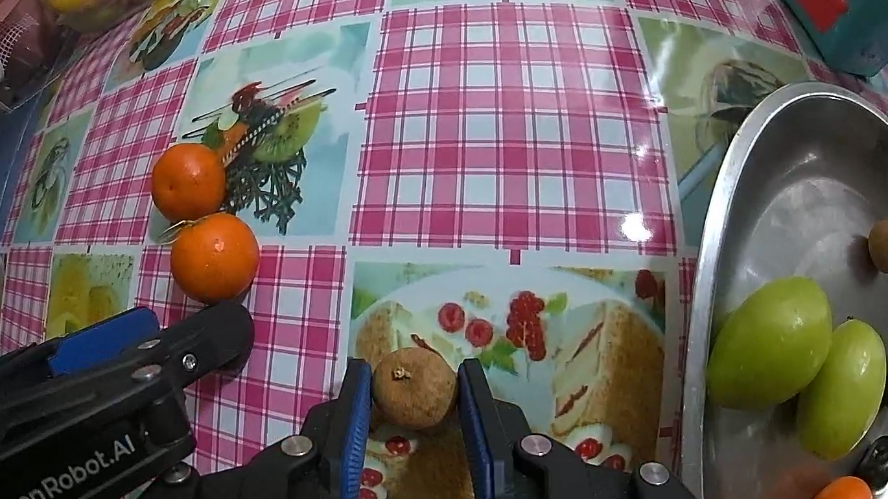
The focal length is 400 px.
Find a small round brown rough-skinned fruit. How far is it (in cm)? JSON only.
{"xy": [413, 380], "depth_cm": 10.9}
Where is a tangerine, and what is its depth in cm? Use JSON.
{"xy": [215, 255], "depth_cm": 12.8}
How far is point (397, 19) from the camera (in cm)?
16.5
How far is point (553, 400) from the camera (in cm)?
11.9
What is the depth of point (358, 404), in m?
0.10
